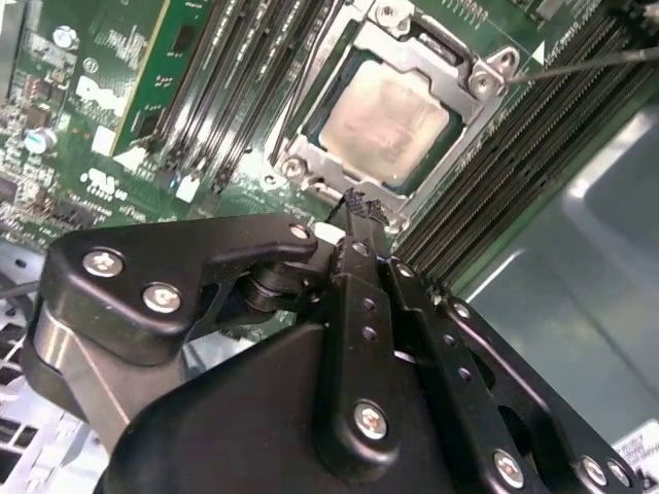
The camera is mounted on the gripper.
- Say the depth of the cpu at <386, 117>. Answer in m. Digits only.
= 0.164
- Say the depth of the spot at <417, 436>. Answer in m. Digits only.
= 0.072
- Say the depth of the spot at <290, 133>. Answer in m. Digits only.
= 0.171
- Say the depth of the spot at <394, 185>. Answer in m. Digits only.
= 0.181
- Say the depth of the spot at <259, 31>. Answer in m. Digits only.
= 0.151
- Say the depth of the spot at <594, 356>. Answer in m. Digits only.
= 0.145
